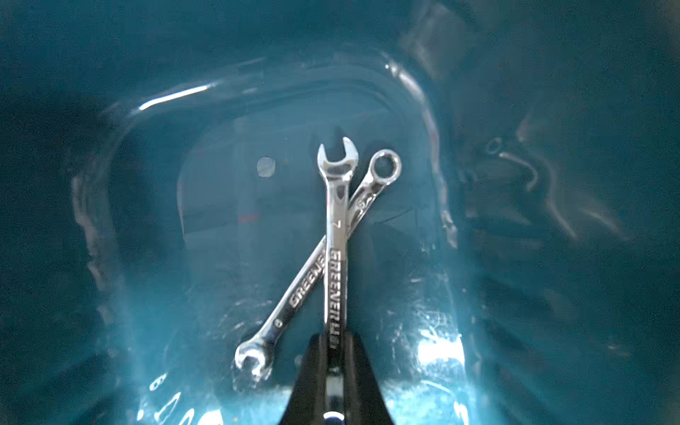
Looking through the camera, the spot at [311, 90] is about 8.4 centimeters away.
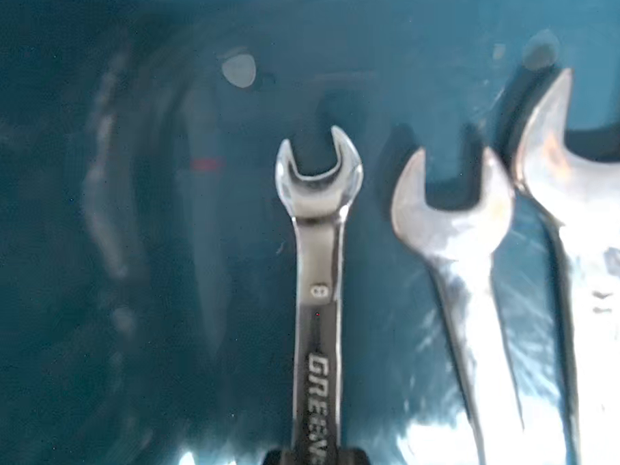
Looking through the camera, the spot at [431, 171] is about 8.7 centimeters away.
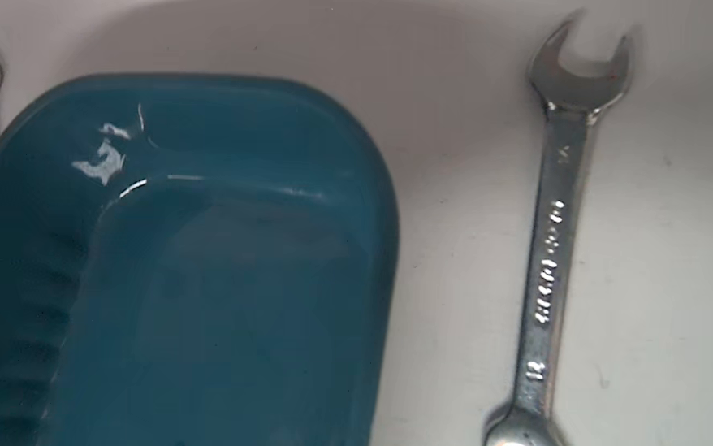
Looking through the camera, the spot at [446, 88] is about 21.4 centimeters away.
